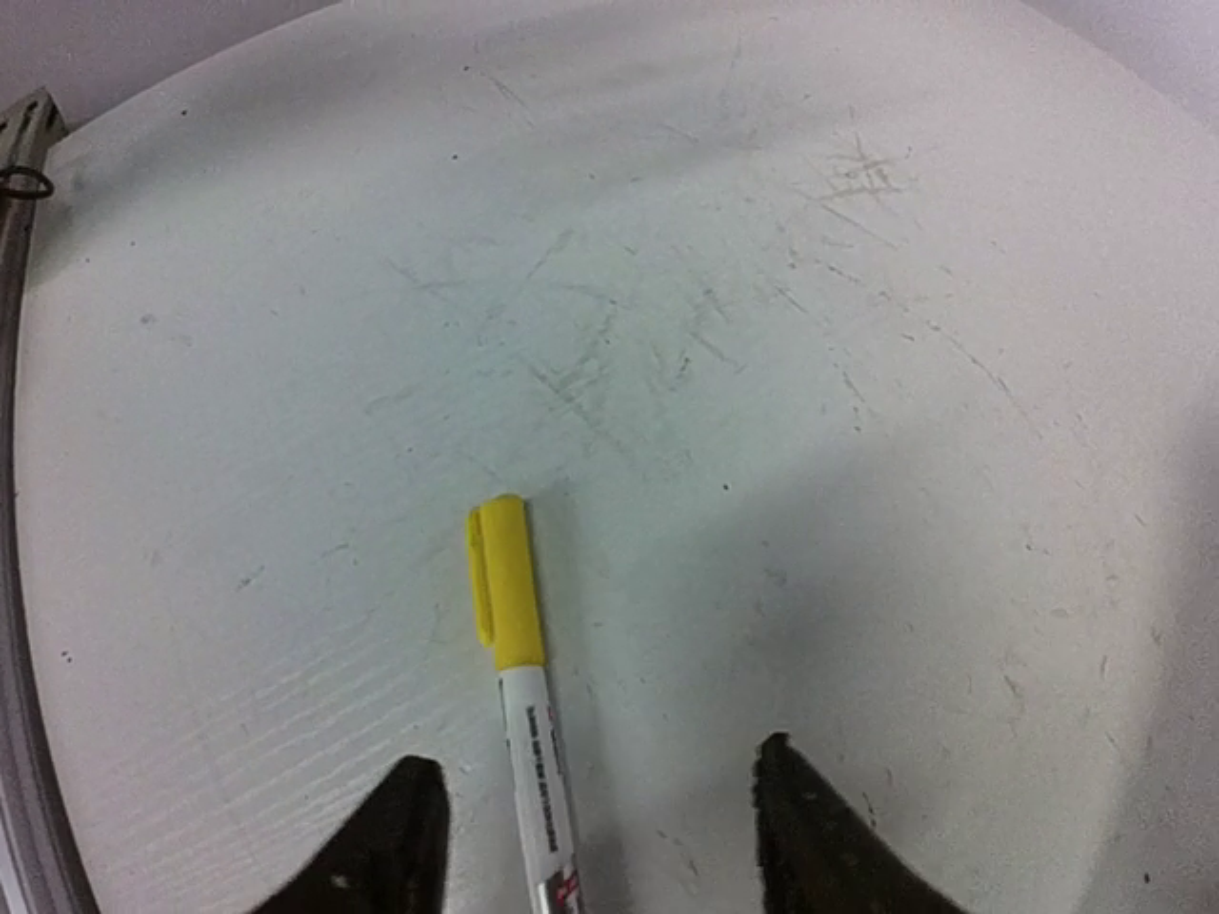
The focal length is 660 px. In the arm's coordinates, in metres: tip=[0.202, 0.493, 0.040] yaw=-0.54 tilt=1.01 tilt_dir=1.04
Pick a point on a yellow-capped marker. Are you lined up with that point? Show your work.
Yellow-capped marker: pixel (511, 629)
Where the gripper would land, going straight down: (611, 797)
Gap right in the picture: about -0.022 m
Gap up in the picture: about 0.038 m
Picture right, in the arm's axes = (cos(yaw), sin(yaw)) = (cos(-0.54), sin(-0.54)) = (0.858, -0.514)
Picture up, in the arm's axes = (-sin(yaw), cos(yaw)) = (0.514, 0.858)
Move = gap right * picture right + gap up * picture up = -0.022 * (0.858, -0.514) + 0.038 * (0.514, 0.858) = (0.001, 0.044) m
Target = tip + move = (0.202, 0.493) + (0.001, 0.044) = (0.203, 0.537) m
Length of the move = sqrt(0.001^2 + 0.044^2) = 0.044 m
Lined up (within 0.02 m)? 0.044 >= 0.02, so no
